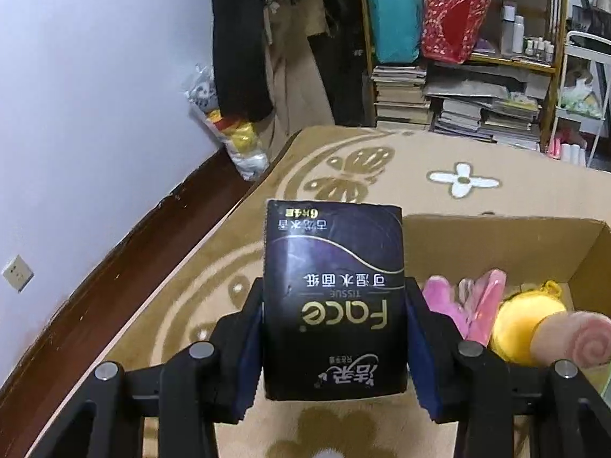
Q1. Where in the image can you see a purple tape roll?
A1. No purple tape roll in view

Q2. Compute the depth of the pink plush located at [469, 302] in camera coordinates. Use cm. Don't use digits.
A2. Thirty-one centimetres

